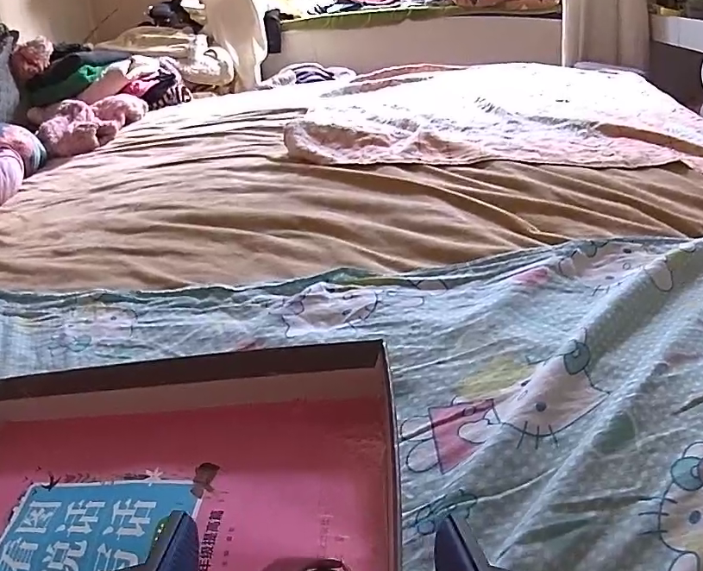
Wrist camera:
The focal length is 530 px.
**Question:** depth from camera for pixel <157, 261>
Use millimeters. Return JSON.
**Answer:** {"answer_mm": 546}

**Question:** Give me the range from the camera to pixel <460, 308>. Use millimeters. Return JSON.
**Answer:** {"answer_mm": 366}

**Question:** Camera-to-pixel <271, 133> range (millimeters)? Return JSON.
**Answer:** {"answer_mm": 999}

**Question:** How much distance separates the camera from pixel <168, 334> (millimeters)? Return JSON.
**Answer:** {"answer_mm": 399}

**Question:** I want the one farther from the camera, pixel <467, 235> or pixel <573, 530>. Return JSON.
**Answer:** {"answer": "pixel <467, 235>"}

**Question:** Depth reading at pixel <152, 172> (millimeters)? Return JSON.
**Answer:** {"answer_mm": 906}

